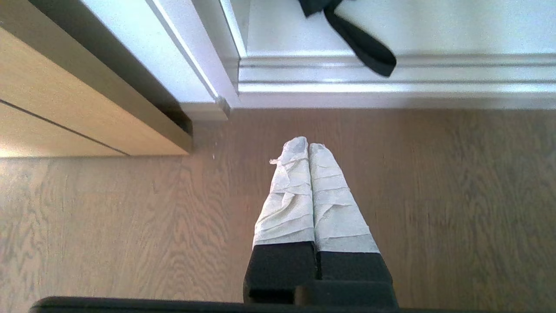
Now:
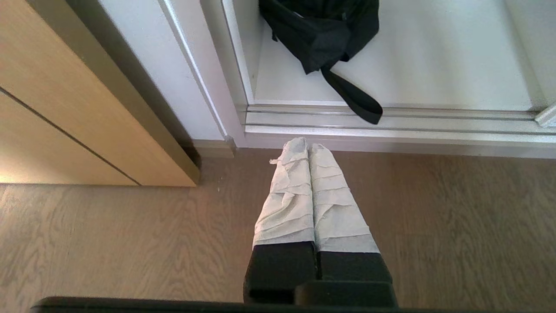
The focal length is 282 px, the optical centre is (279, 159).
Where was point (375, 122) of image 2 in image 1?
[387, 75]
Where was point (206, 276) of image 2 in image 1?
[207, 248]
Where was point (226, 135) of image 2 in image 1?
[216, 97]
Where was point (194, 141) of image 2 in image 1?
[182, 105]
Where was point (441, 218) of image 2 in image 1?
[456, 179]
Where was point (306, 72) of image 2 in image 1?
[306, 15]
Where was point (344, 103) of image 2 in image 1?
[350, 52]
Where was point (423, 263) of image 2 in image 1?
[433, 228]
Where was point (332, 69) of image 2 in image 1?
[336, 11]
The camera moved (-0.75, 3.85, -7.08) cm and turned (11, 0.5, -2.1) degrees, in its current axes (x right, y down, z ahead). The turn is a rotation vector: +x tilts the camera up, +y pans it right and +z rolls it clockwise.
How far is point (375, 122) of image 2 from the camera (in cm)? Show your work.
Same point in image 1: (387, 75)
Lens distortion: small
Without the rotation = (387, 75) rotated by (-11, -0.5, 2.1) degrees = (382, 135)
Shift in y = 135 - 122 = 13 px
Pixels from centre = 135 - 159 = -24 px
Depth = (focal length · move down - pixels from centre · move ahead) / shift = (282 · 3.85 - (-24) · (-7.08)) / 13 = (1085.7 - 169.92) / 13 = 915.78 / 13 = 70.4 cm
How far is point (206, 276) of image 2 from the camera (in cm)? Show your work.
Same point in image 1: (207, 248)
Lens distortion: small
Without the rotation = (207, 248) rotated by (-11, -0.5, 2.1) degrees = (194, 309)
Shift in y = 309 - 276 = 33 px
Pixels from centre = 309 - 159 = 150 px
Depth = (focal length · move down - pixels from centre · move ahead) / shift = (282 · 3.85 - 150 · (-7.08)) / 33 = (1085.7 - (-1062)) / 33 = 2147.7 / 33 = 65.1 cm
